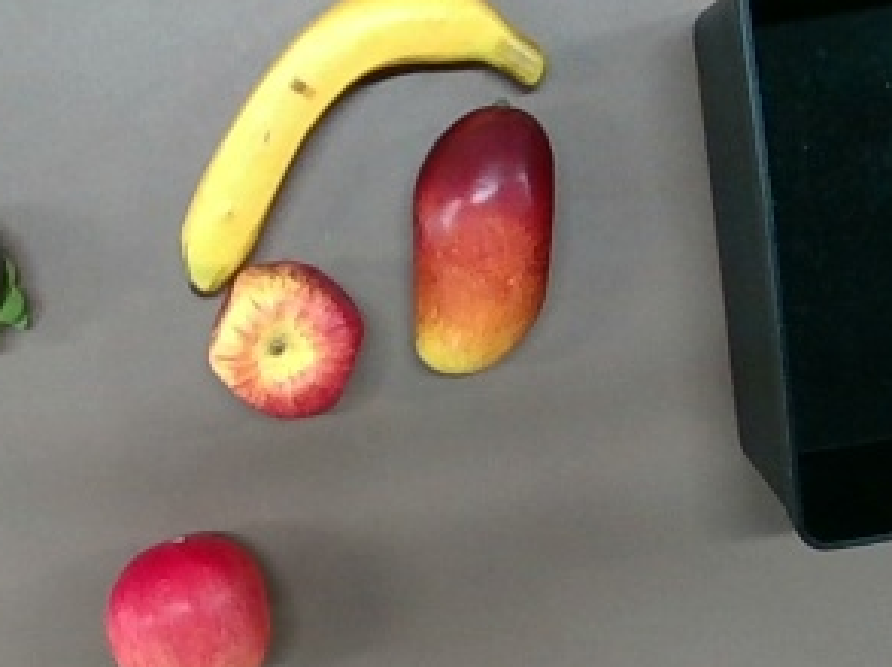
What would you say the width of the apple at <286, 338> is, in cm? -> 6.4
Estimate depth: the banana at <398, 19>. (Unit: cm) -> 51.0
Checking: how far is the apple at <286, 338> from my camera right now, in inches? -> 20.3
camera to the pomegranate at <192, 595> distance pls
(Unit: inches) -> 21.1
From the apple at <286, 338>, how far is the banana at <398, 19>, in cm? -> 14.7
